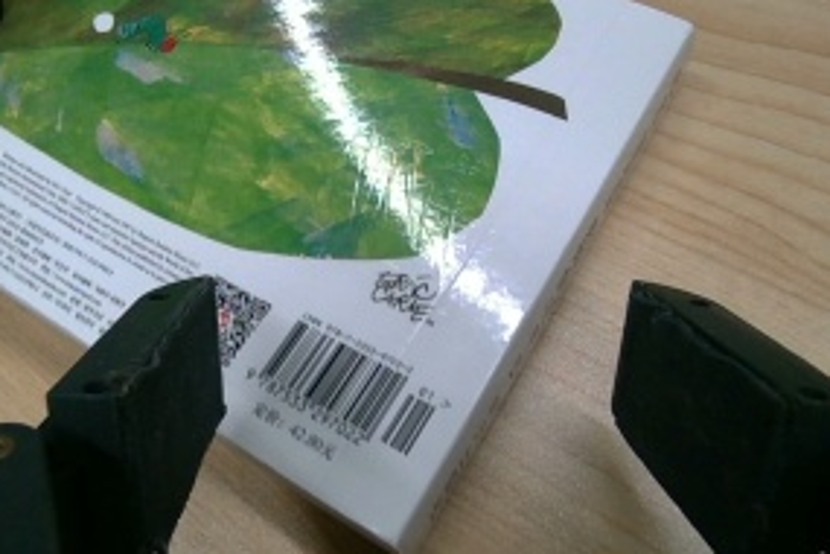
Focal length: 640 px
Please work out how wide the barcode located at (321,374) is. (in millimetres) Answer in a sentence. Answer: The barcode located at (321,374) is roughly 12mm across.
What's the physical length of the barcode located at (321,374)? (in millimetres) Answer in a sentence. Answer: The physical length of the barcode located at (321,374) comes to roughly 20mm.
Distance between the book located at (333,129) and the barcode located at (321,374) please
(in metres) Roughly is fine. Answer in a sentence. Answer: The vector from the book located at (333,129) to the barcode located at (321,374) has a length of 0.05m.
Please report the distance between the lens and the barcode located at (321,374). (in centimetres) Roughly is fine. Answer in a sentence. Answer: The barcode located at (321,374) sits 10cm from the camera.
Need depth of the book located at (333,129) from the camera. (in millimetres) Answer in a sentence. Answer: The book located at (333,129) has a depth from the camera of 128mm.
